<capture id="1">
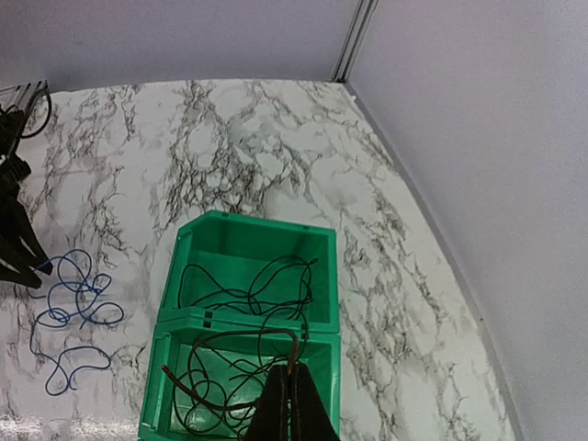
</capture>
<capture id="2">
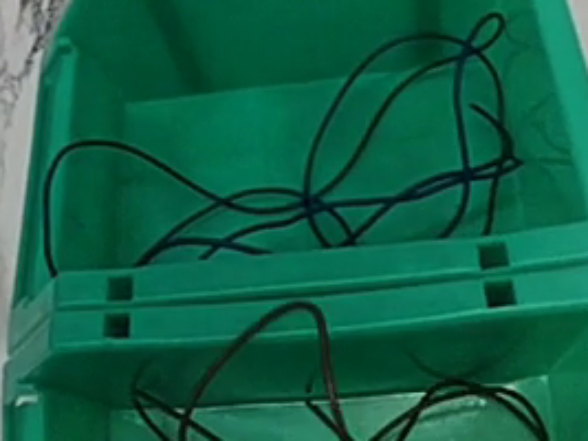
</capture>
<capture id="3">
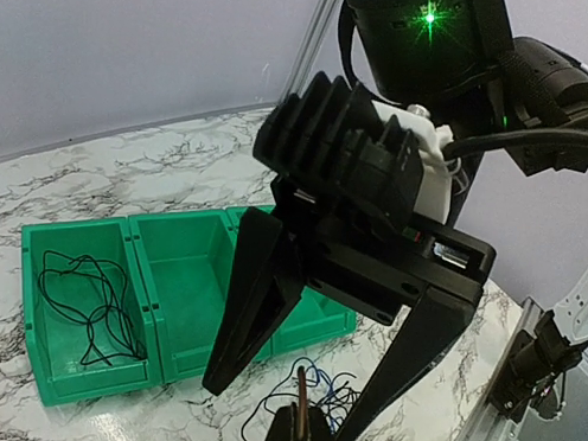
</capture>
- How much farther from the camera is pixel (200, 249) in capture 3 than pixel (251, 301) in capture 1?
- 0.140 m.
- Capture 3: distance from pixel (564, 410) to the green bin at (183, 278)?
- Roughly 0.645 m.
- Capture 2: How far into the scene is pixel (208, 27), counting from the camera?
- Roughly 0.255 m.
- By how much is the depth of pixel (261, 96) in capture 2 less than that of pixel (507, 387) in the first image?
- 0.067 m.
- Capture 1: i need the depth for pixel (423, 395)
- Roughly 0.333 m.
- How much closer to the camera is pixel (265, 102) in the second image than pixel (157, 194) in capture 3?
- 0.289 m.
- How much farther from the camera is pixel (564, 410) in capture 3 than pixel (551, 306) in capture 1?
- 0.212 m.
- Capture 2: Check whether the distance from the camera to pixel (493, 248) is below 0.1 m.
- No.
